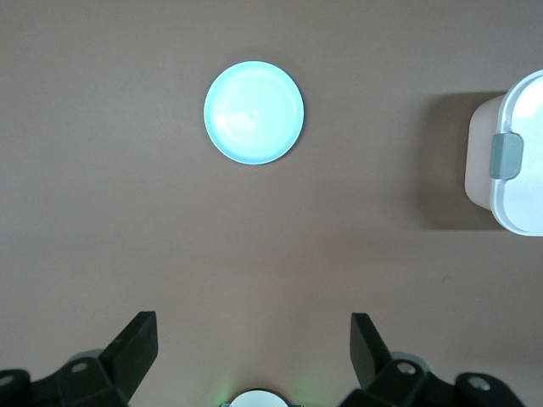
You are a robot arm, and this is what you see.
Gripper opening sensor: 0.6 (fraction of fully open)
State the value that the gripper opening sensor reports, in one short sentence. The gripper opening sensor reports 0.6 of fully open.
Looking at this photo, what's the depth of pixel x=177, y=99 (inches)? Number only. 24.6
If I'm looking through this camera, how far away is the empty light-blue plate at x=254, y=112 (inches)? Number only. 24.2
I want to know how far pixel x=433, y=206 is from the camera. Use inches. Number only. 25.1
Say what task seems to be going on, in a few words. Perhaps picking up or moving tableware
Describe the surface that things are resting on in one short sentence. Things are resting on a plain, smooth, grey-beige surface.
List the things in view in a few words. Light-blue round dish, lidded white container, black gripper fingers, white rounded object
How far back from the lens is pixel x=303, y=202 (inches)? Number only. 25.5
